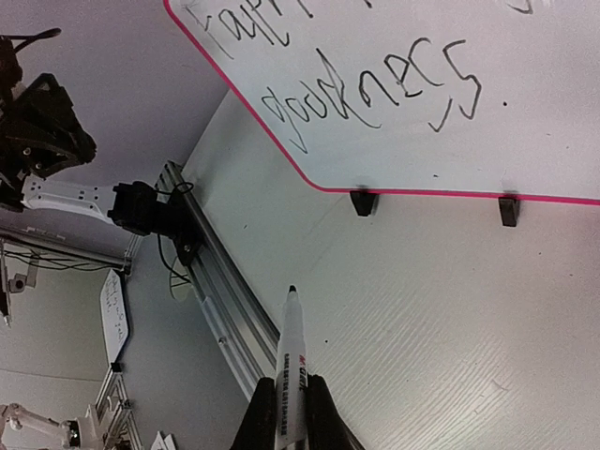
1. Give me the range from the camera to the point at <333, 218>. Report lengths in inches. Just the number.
15.3
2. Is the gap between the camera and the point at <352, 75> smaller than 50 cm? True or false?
True.
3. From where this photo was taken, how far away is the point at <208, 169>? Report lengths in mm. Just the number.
643
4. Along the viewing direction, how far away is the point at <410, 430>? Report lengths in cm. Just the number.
25.5
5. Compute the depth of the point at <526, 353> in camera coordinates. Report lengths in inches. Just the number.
8.2
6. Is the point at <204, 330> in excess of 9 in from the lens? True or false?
True.
